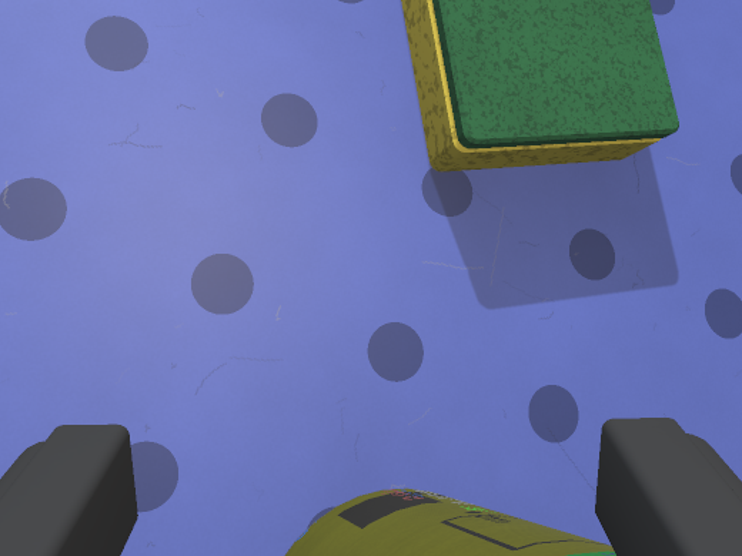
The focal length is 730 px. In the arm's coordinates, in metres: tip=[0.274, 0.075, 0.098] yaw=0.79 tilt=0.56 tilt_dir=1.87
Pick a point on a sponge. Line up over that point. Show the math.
Sponge: pixel (528, 29)
Spot straight below the gripper: (258, 439)
Offset right in the picture: about 0.070 m
Offset up in the picture: about 0.110 m
Picture right, in the arm's axes = (cos(yaw), sin(yaw)) = (cos(0.79), sin(0.79)) = (0.704, 0.710)
Picture up, in the arm's axes = (-sin(yaw), cos(yaw)) = (-0.710, 0.704)
Move = offset right * picture right + offset up * picture up = 0.070 * (0.704, 0.710) + 0.110 * (-0.710, 0.704) = (-0.029, 0.127) m
Target = tip + move = (0.274, 0.075) + (-0.029, 0.127) = (0.245, 0.202) m
Distance to move = sqrt((-0.029)^2 + 0.127^2) = 0.130 m
Lined up before the move (within 0.02 m)? 0.130 >= 0.02, so no
